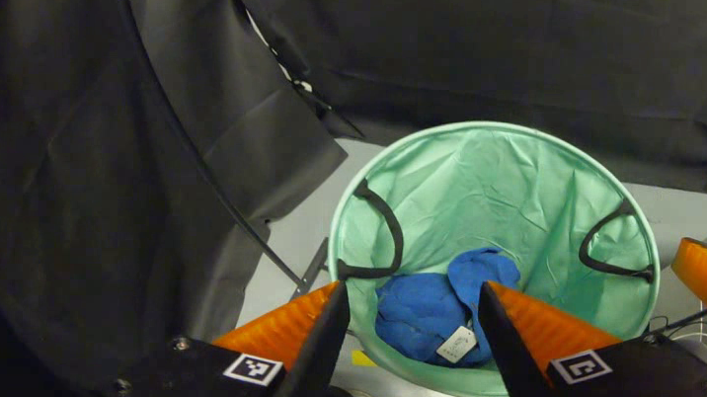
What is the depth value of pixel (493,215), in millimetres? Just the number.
555
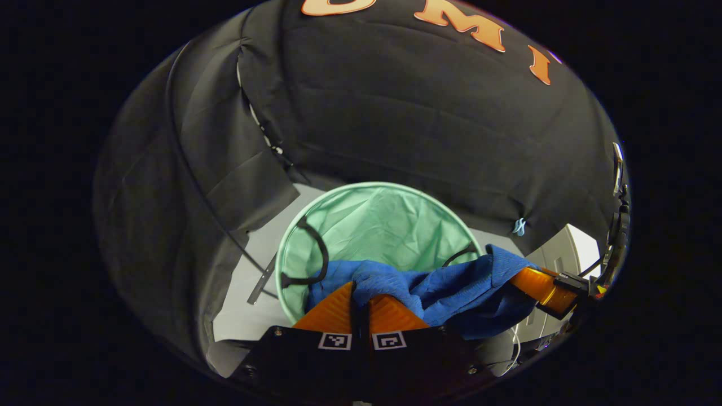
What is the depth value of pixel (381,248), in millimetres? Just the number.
571
